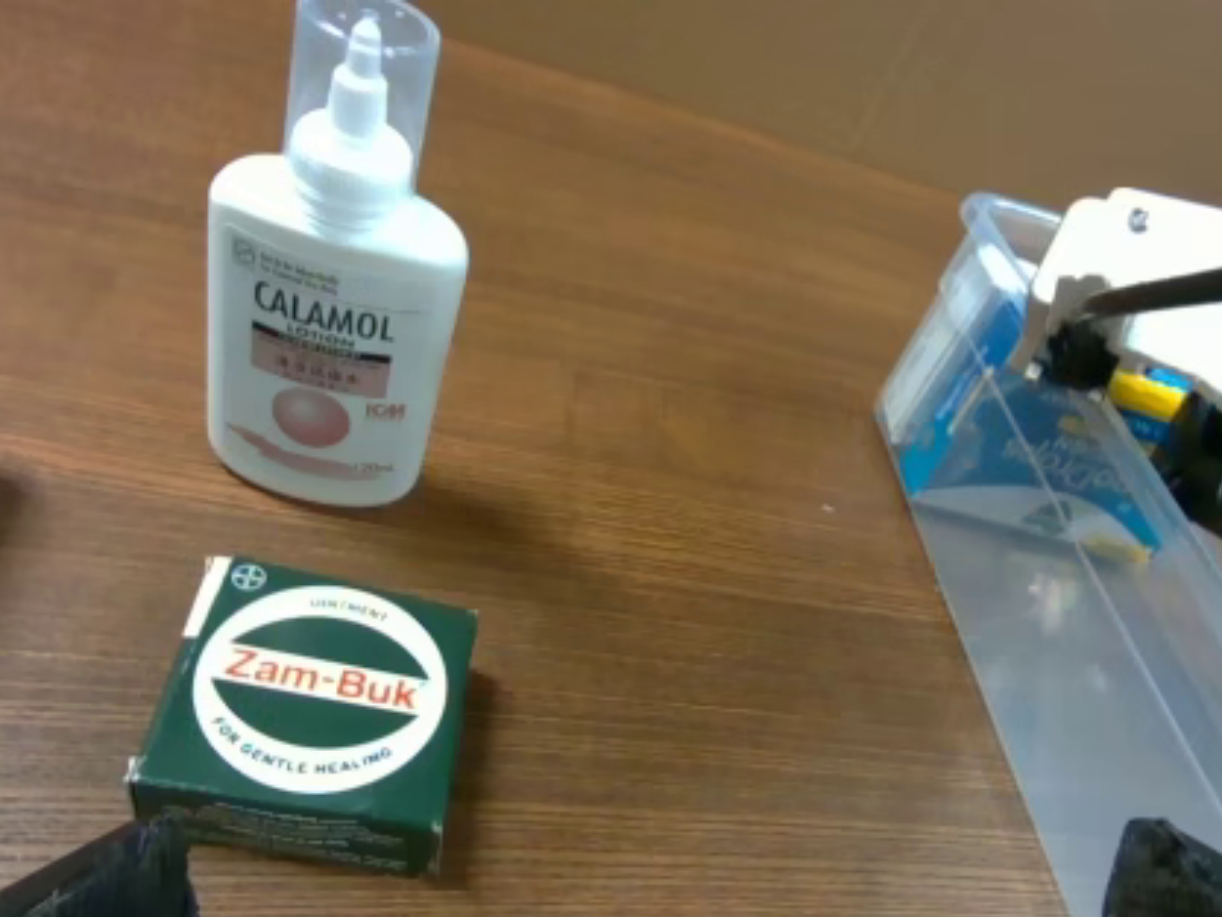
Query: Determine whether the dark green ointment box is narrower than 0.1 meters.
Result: yes
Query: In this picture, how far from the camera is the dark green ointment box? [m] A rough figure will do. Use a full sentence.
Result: From where the picture was taken, the dark green ointment box is about 0.21 meters away.
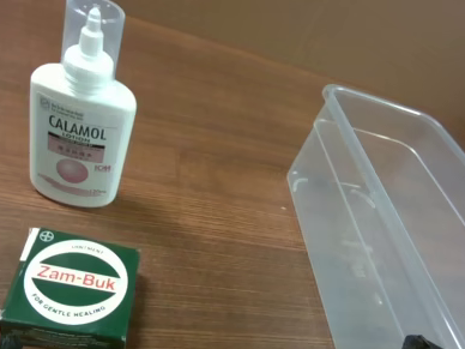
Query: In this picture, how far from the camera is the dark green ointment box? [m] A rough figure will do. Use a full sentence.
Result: From where the picture was taken, the dark green ointment box is about 0.20 meters away.
